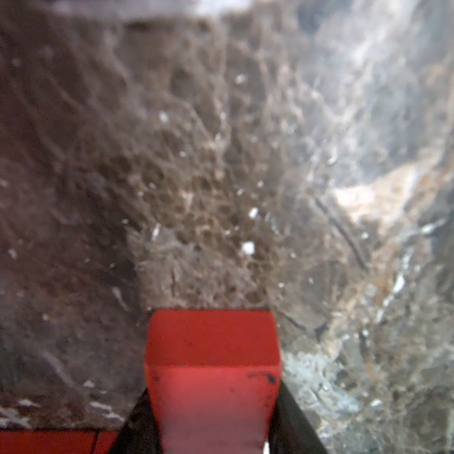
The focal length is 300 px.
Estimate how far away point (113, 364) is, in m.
0.089
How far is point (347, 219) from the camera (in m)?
0.060
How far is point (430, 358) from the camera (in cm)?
8.5
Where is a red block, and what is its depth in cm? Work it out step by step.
Pixel: (214, 353)
Edge pixels: (150, 397), (276, 397)
Size in the image = 276 - 150 = 126 px
Physical size ≈ 3.0 cm
Distance = focal length * physical size / size in the image = 300 * 3.0 / 126 = 7.1 cm
